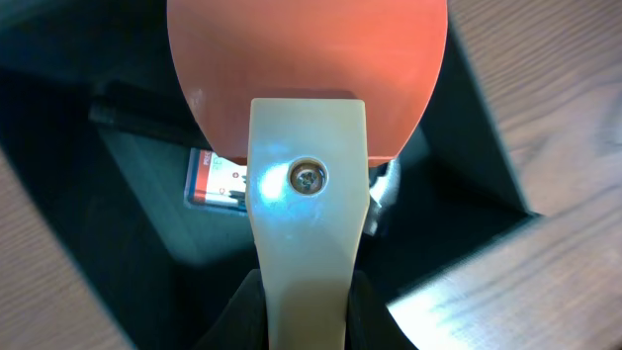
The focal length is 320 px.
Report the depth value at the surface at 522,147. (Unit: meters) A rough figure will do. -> approx. 0.24 m
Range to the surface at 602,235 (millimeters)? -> approx. 250 mm
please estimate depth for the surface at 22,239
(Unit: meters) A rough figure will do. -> approx. 0.20 m
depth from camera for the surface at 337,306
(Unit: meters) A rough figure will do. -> approx. 0.08 m
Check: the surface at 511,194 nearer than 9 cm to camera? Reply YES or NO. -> NO
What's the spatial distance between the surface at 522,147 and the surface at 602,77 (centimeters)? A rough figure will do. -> approx. 8 cm
